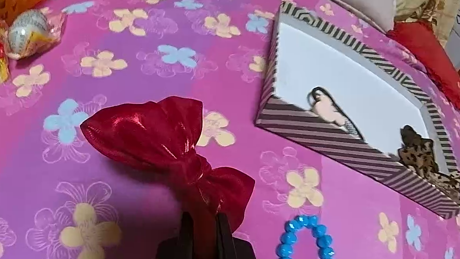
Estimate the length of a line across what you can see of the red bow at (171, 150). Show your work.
Actual size ≈ 8.6 cm
Opposite edges: (128, 103), (239, 225)
Apparent size = √((239 − 128)² + (225 − 103)²) = 165 px
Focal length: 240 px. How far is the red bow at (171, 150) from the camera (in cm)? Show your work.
Depth = focal length × actual size / apparent size = 240 × 8.6 / 165 = 12.5 cm
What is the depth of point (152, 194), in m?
0.154
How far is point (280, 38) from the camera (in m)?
0.281
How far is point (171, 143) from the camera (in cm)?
12.3
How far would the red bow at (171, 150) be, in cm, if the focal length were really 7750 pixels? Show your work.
Depth = focal length × actual size / apparent size = 7750 × 8.6 / 165 = 403.9 cm
